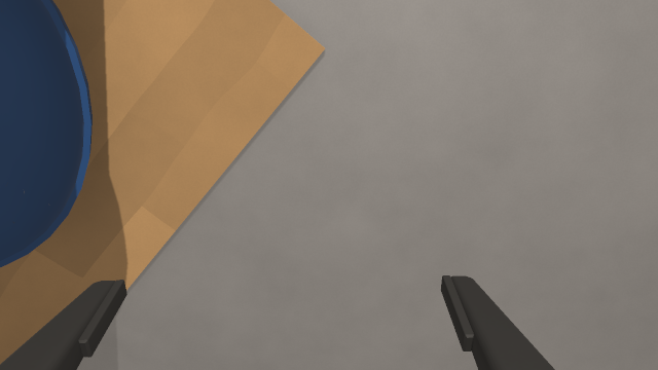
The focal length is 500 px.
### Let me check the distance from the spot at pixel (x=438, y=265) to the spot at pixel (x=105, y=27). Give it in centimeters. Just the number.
21.7

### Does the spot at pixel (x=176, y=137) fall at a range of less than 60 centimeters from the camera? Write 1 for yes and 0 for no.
1

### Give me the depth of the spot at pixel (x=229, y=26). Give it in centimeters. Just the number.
24.1

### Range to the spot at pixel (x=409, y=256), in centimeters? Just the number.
29.2

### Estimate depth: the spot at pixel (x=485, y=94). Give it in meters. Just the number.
0.255

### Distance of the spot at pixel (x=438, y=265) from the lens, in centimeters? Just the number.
29.4

